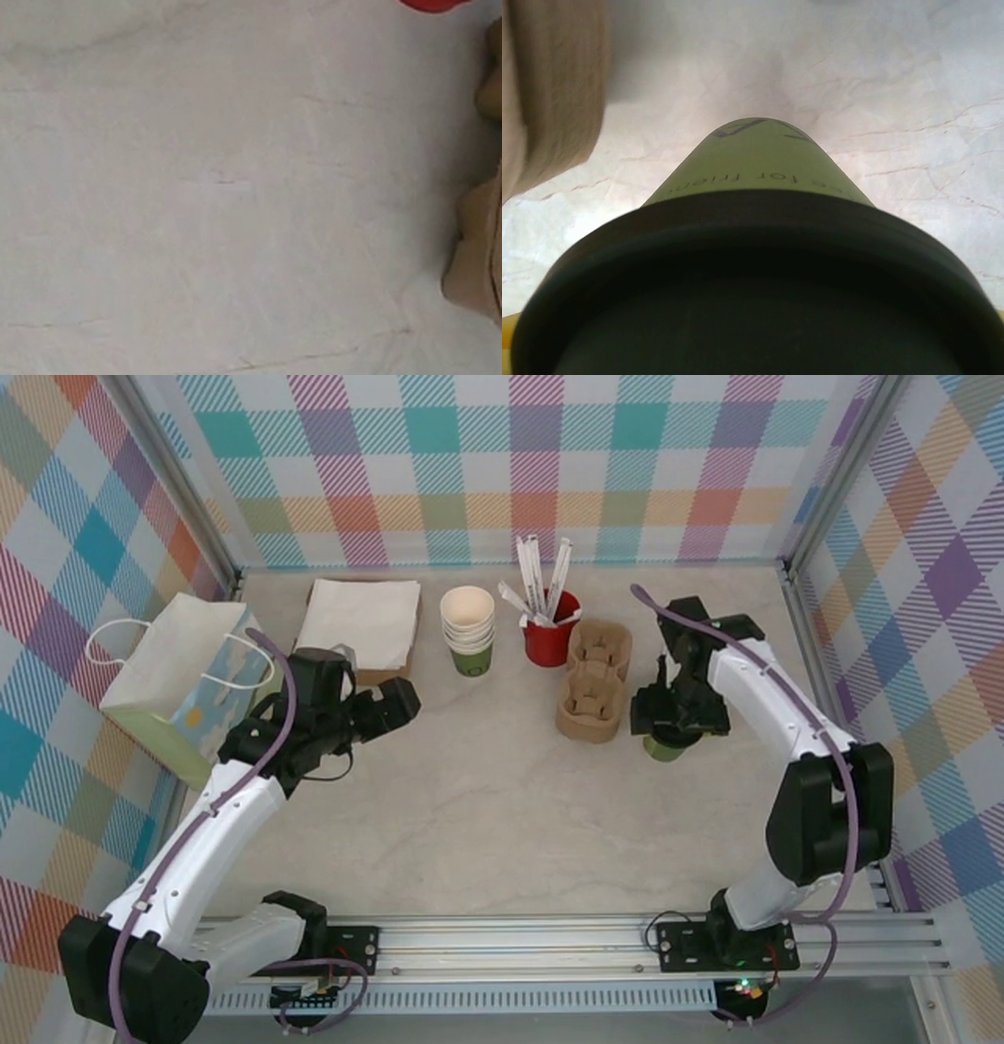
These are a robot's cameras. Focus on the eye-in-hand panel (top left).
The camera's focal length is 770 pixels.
Which one's further back, the surface at column 498, row 126 or the surface at column 134, row 3?
a) the surface at column 498, row 126
b) the surface at column 134, row 3
Answer: a) the surface at column 498, row 126
The surface at column 467, row 160 or the surface at column 120, row 171, farther from camera?
a) the surface at column 467, row 160
b) the surface at column 120, row 171
Answer: a) the surface at column 467, row 160
Tell me how far into the scene the surface at column 276, row 46 sits, measured from the camera.
a) 7.1 inches
b) 14.5 inches
Answer: b) 14.5 inches
